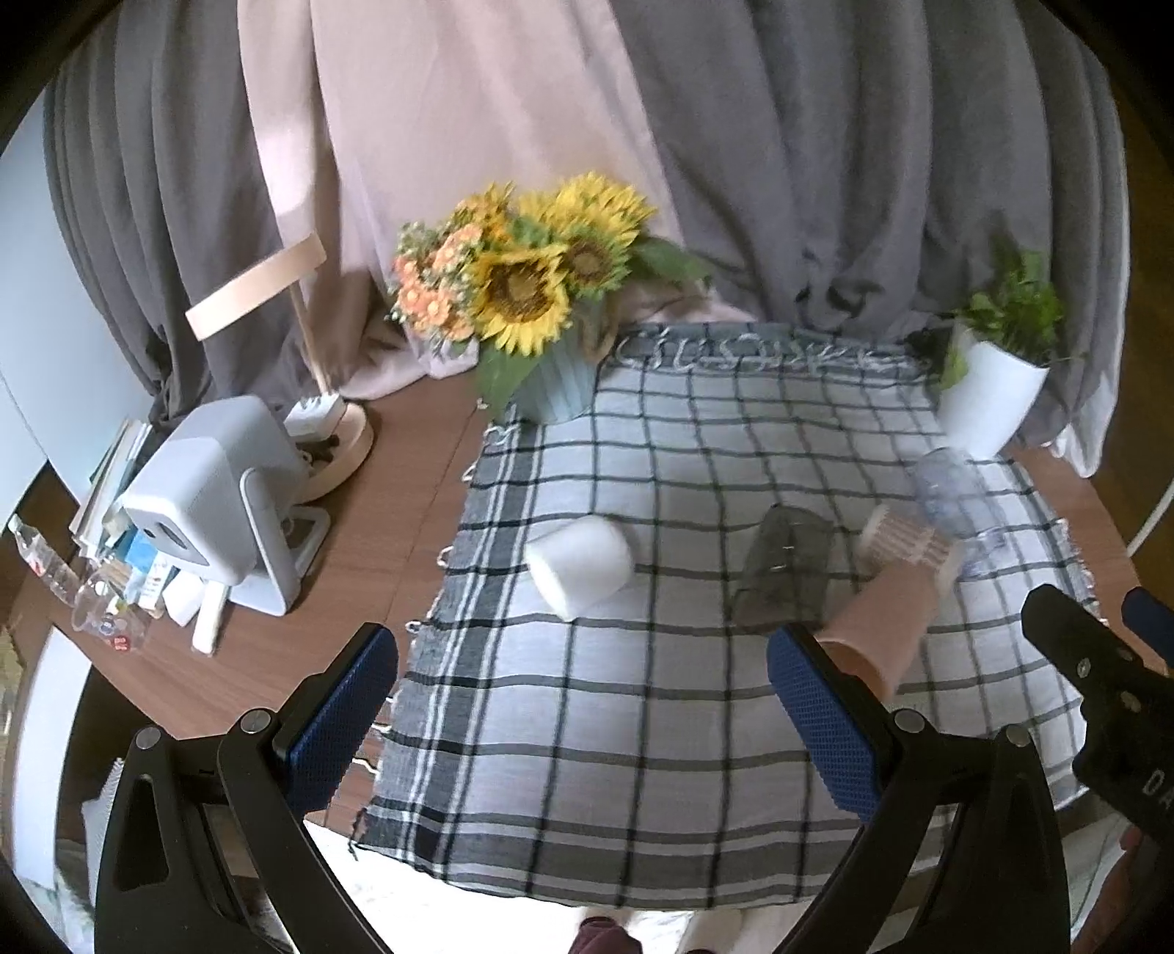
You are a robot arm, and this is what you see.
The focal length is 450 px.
Prompt: How wide should I open the fingers to get around the white cup?
Response: About 7.6 cm

Prompt: What's the camera's distance to the checked cloth?
Response: About 27.5 cm

